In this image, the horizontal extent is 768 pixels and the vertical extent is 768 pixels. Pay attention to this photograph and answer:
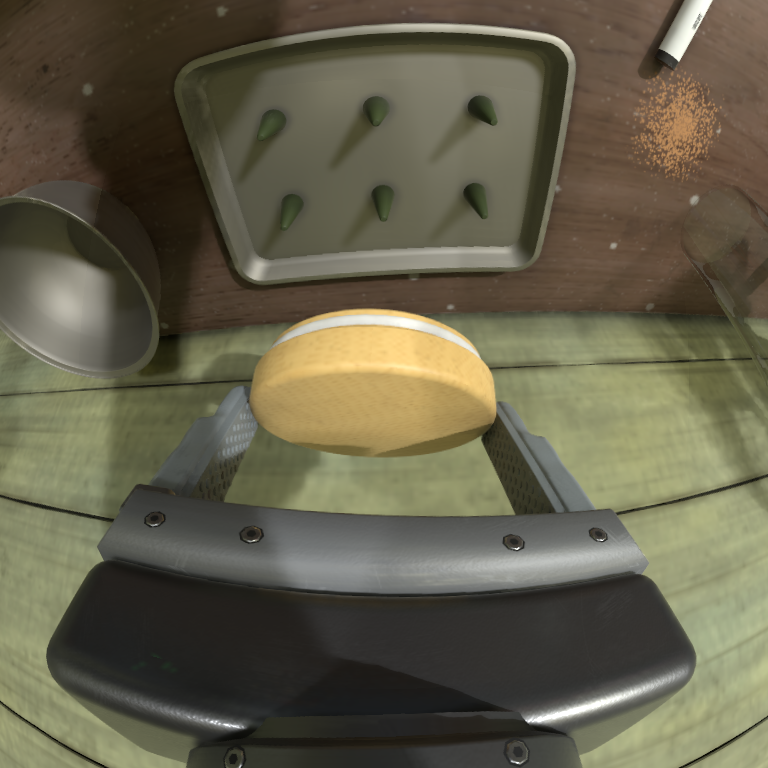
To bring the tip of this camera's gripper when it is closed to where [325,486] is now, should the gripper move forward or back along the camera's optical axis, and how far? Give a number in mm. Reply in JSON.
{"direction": "forward", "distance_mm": 130}

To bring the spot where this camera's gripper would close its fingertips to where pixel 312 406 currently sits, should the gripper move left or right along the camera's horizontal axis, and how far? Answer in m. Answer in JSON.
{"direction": "left", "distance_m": 0.021}

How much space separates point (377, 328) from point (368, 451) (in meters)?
0.088

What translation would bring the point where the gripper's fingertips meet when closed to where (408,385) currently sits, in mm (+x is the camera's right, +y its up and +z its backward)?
(13, 13, 42)

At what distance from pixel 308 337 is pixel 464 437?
0.084m

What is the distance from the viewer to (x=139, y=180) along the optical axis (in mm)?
241

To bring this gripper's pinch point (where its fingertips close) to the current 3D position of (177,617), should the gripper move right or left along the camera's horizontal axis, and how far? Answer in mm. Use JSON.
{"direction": "left", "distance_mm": 26}

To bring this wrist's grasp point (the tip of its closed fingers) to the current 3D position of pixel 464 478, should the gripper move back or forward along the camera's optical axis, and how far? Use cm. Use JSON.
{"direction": "forward", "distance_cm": 12.6}

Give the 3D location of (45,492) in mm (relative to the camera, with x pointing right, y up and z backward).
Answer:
(-362, -116, -292)

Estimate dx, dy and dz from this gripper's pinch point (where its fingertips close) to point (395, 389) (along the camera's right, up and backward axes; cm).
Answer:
(0.9, 1.1, 3.9)

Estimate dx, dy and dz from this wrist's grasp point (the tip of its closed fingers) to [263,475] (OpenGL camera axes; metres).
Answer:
(-0.093, -0.061, -0.138)

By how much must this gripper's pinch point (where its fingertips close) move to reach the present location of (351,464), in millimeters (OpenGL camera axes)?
(-21, -51, -140)

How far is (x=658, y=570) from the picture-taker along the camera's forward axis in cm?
22.7

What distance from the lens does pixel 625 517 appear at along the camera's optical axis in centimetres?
25.7

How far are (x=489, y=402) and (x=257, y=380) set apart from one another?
0.082 m

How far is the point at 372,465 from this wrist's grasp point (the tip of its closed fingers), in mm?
147

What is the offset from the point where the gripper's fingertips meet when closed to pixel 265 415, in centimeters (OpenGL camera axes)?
(-4.2, 0.1, 1.4)

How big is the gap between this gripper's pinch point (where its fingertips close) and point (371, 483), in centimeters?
14.4

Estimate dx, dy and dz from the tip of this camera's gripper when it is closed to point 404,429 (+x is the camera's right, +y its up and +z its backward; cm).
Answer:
(1.3, -0.5, 0.5)

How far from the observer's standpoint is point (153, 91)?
0.602 ft
